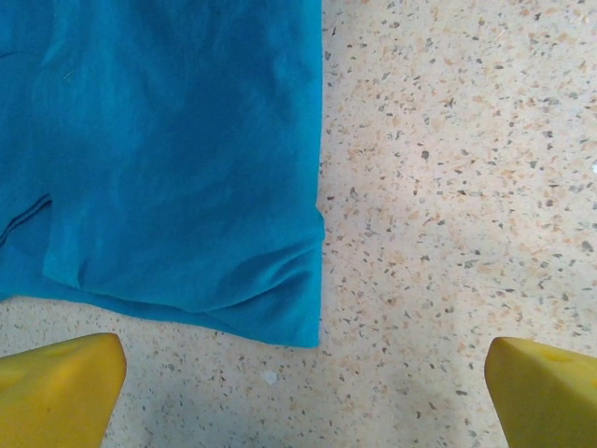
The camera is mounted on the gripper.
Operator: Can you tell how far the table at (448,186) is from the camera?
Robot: Around 6.2 inches
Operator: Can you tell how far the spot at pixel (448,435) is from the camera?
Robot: Around 6.1 inches
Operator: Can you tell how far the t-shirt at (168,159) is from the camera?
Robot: Around 8.2 inches
